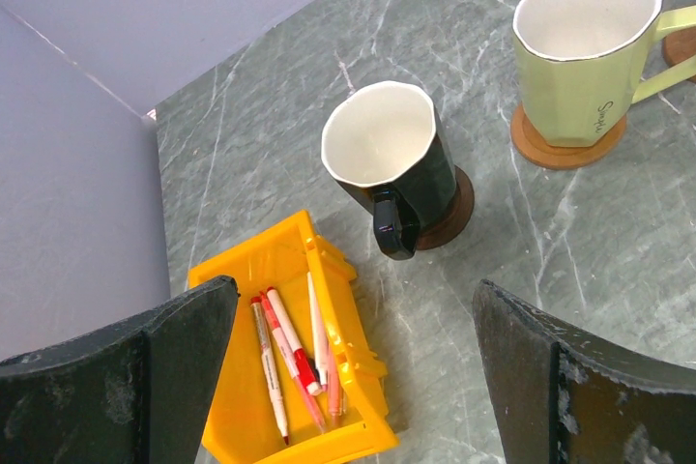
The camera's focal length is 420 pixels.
The side-to-side move that centers the gripper on the dark coaster at (437, 236) is 6.2 centimeters to the right.
Right now, the yellow bin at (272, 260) is 22.7 centimeters from the gripper tips.
The gap between the jaw tips and the orange coaster at (550, 157) is about 26.4 centimeters.
